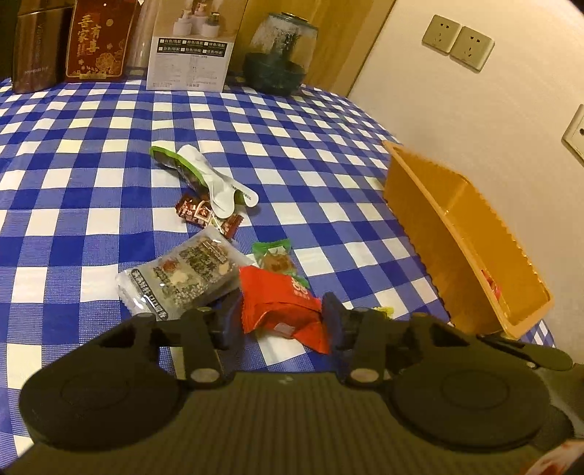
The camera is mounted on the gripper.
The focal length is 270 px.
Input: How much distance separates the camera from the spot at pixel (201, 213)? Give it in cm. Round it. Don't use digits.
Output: Twenty centimetres
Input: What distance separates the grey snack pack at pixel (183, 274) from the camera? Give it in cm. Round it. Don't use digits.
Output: Fifteen centimetres
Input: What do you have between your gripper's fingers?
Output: A shiny red and orange wrapped item is between my gripper's fingers.
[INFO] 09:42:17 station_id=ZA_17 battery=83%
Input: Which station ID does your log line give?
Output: The log line gives the station ID as ZA_17.
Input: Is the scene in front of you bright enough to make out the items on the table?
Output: Yes, the scene is well lit and the items on the table are easy to make out.
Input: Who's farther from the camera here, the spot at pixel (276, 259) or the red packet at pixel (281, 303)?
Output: The spot at pixel (276, 259)
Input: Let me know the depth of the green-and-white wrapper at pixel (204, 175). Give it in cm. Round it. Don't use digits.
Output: Twenty-two centimetres
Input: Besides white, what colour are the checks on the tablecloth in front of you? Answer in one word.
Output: Blue
